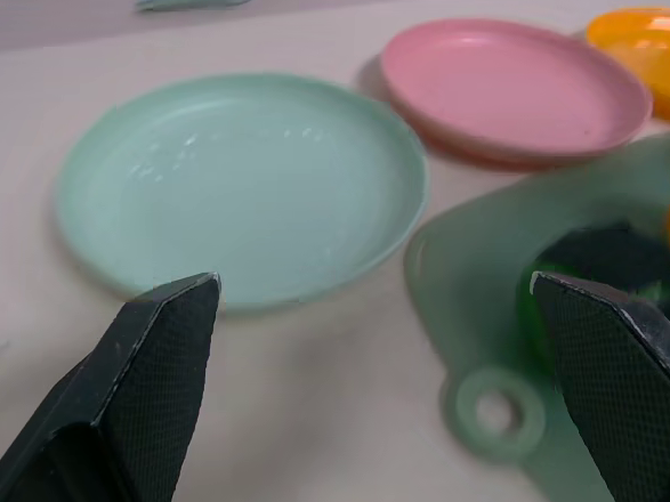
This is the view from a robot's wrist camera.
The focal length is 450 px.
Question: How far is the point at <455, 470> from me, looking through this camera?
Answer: 16.3 cm

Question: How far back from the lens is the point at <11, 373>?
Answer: 17.9 cm

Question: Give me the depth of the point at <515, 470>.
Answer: 16.2 cm

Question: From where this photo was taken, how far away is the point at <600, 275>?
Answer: 15.5 cm

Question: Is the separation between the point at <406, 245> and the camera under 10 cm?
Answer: no

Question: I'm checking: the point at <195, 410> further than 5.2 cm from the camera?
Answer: yes

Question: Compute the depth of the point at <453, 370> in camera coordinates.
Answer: 18.8 cm

